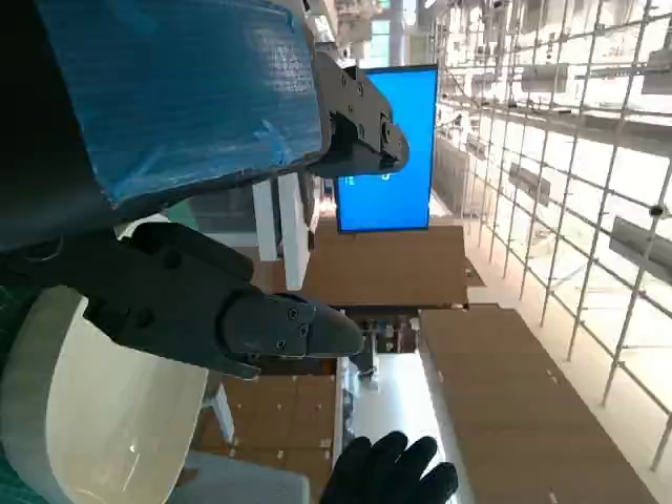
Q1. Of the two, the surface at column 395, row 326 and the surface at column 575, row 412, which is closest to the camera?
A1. The surface at column 575, row 412.

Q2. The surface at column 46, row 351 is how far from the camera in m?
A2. ~0.24 meters.

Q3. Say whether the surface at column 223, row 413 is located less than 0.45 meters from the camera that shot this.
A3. No.

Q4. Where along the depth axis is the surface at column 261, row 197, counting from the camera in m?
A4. ~1.34 meters.

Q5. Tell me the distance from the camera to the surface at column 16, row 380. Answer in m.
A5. ~0.23 meters.

